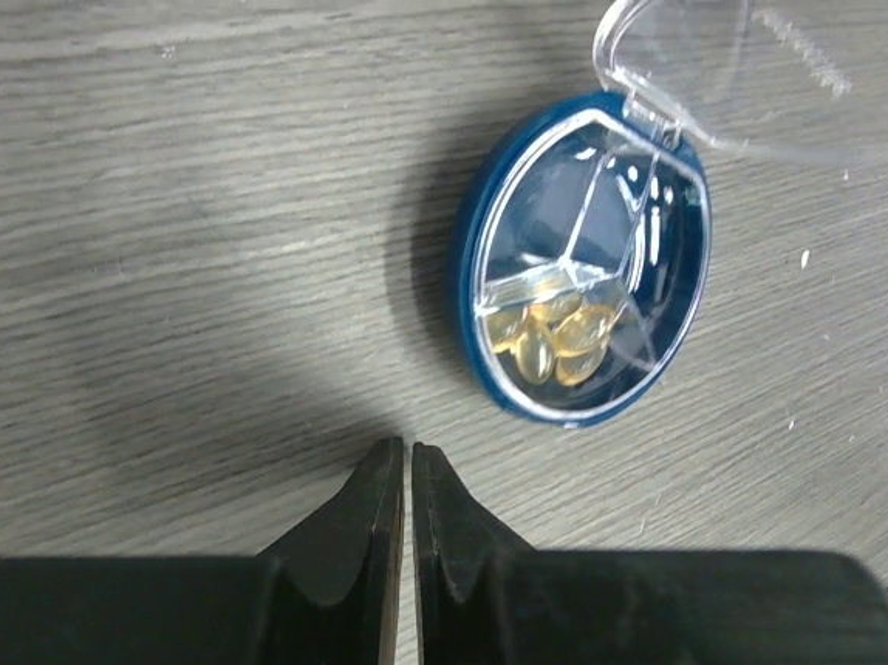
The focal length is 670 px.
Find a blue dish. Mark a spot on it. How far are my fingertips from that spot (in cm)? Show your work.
Where the fingertips would meet: at (401, 455), depth: about 14.9 cm
Blue dish: at (582, 235), depth: about 15.0 cm
Ahead = object depth - fingertip depth = 15.0 - 14.9 = 0.1 cm
Right of the fingertips: about 4.1 cm
Down from the fingertips: about -4.9 cm
Distance = sqrt(ahead^2 + right^2 + down^2) = sqrt(0.1^2 + 4.1^2 + (-4.9)^2) = 6.4 cm
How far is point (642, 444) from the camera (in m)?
0.199
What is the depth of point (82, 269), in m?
0.110
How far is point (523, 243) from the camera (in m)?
0.143
